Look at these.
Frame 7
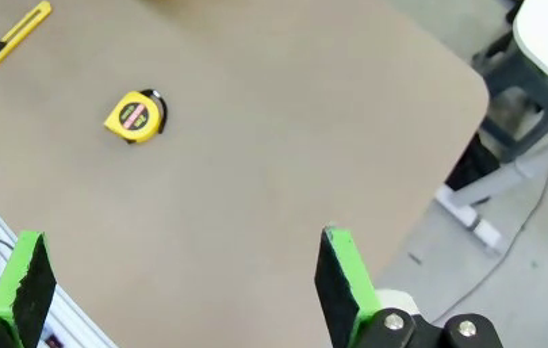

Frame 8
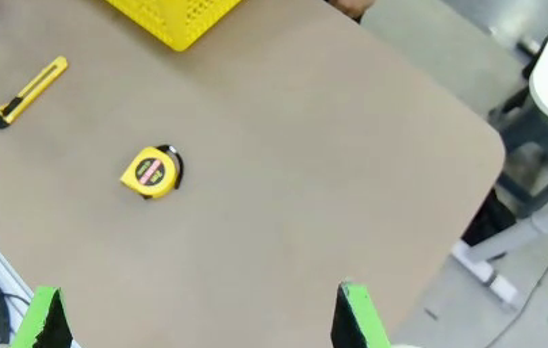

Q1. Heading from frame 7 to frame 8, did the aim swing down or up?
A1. Up

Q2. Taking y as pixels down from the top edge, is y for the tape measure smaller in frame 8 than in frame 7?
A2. No

